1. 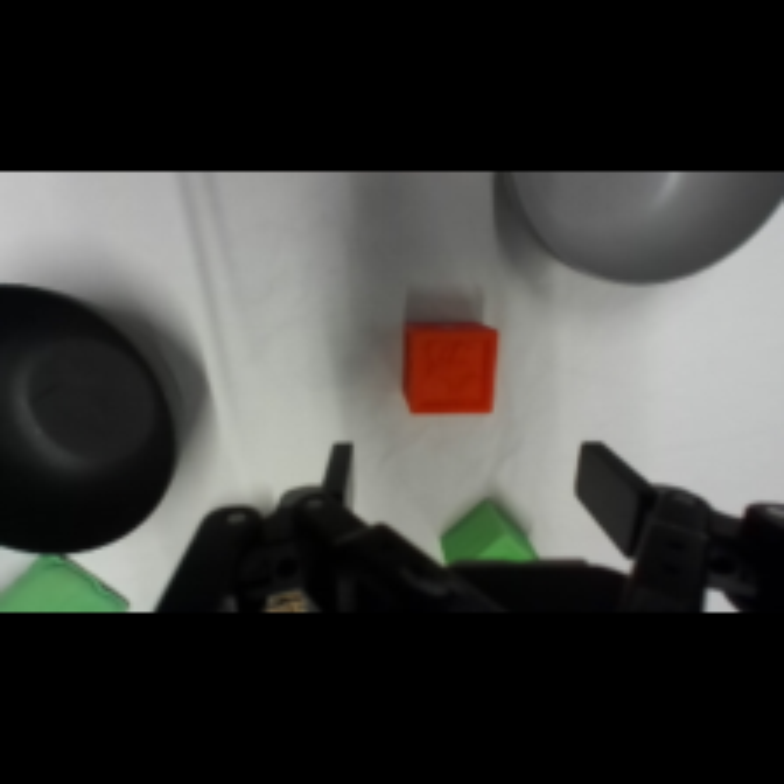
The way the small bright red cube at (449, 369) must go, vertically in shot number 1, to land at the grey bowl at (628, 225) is up.
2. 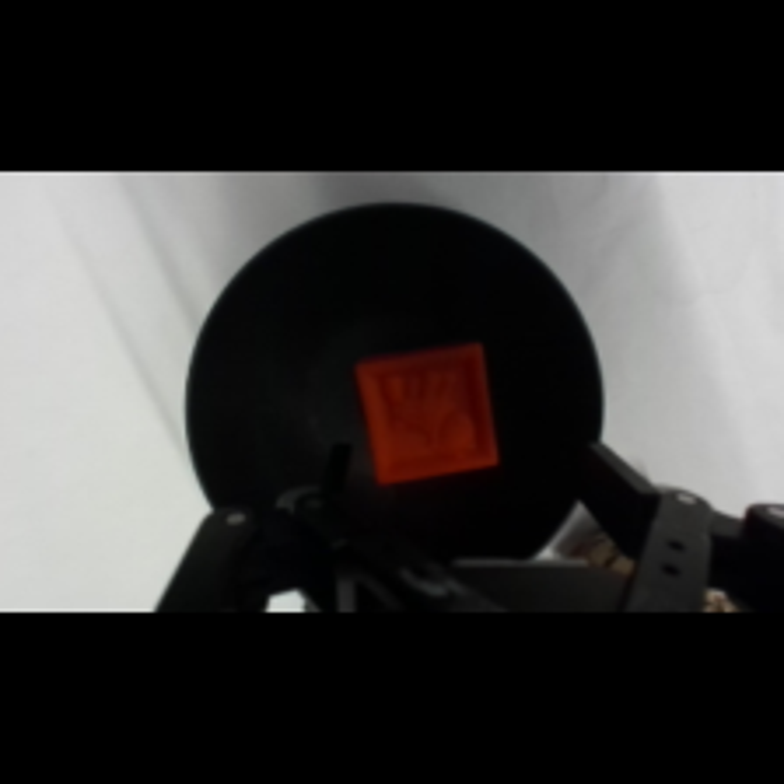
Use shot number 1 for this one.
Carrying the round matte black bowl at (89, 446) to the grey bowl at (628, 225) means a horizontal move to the right in the frame.
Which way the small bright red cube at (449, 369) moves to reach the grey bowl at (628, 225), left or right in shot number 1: right.
